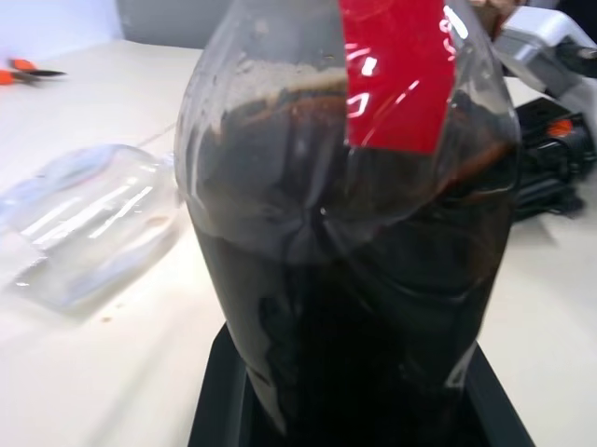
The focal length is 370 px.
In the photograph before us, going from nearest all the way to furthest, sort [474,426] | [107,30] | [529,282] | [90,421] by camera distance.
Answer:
[474,426] → [90,421] → [529,282] → [107,30]

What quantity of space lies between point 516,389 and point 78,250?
24.6 centimetres

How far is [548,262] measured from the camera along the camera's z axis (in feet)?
0.729

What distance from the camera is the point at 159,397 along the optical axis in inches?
6.05

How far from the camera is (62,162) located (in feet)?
0.996

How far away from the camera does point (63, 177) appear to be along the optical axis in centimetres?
28.5

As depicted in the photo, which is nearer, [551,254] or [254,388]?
[254,388]

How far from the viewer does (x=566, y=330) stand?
0.602 feet

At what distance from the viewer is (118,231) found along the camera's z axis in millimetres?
241

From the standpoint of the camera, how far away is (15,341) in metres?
0.174

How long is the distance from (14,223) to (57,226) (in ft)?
0.103

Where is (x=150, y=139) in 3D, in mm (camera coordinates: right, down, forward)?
(-141, -84, 354)

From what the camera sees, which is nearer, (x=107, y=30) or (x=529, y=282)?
(x=529, y=282)

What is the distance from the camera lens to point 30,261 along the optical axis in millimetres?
218

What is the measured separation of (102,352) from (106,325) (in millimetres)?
16

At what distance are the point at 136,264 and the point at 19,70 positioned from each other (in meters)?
0.513

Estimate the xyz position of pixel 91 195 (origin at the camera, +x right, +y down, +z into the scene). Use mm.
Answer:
(-152, -23, 271)

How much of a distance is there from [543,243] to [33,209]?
0.347 metres

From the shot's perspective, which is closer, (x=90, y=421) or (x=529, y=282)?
(x=90, y=421)

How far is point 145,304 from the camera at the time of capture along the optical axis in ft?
0.634

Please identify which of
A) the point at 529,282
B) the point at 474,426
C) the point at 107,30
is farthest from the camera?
the point at 107,30

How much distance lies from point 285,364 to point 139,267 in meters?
0.169

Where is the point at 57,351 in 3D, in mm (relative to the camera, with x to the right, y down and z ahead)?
(-112, 59, 170)
